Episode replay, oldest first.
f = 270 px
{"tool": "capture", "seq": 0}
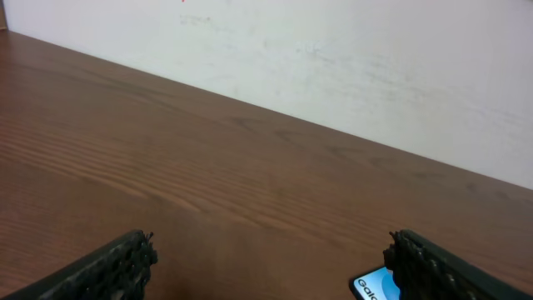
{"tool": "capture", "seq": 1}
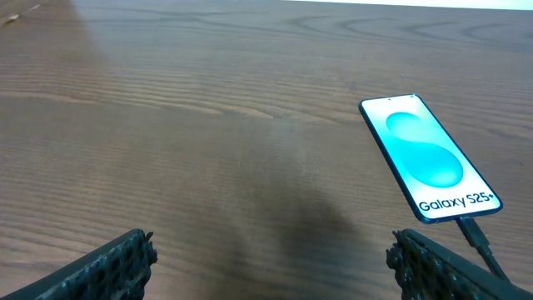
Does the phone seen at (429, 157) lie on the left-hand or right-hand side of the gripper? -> From what I can see, right.
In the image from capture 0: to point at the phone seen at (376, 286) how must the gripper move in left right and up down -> You'd go 11.7 centimeters right and 18.7 centimeters down.
